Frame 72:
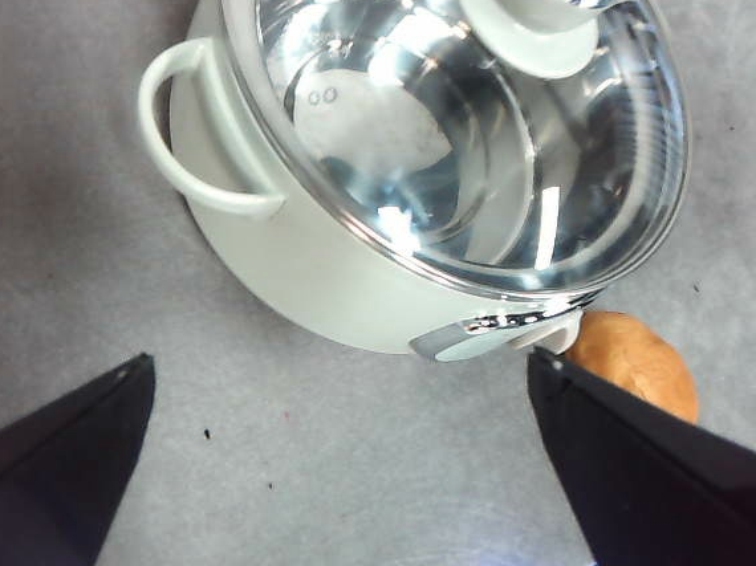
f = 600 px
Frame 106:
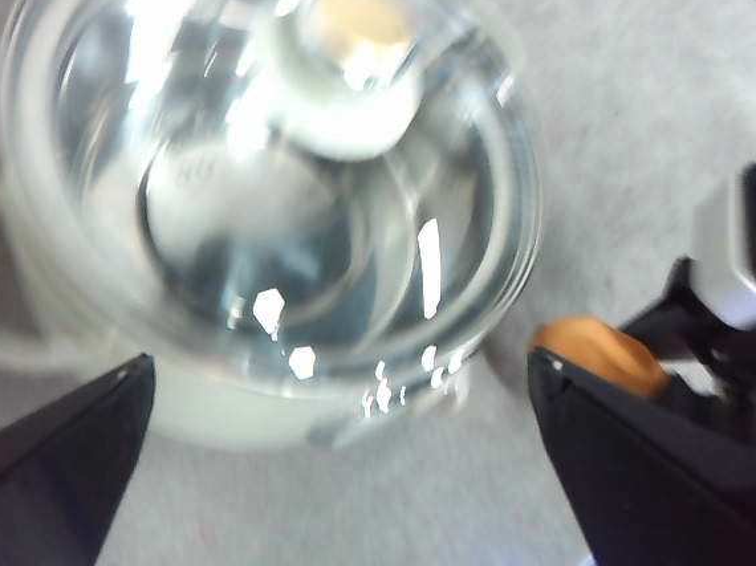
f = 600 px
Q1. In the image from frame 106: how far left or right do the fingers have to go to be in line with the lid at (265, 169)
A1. Left by 1.9 inches

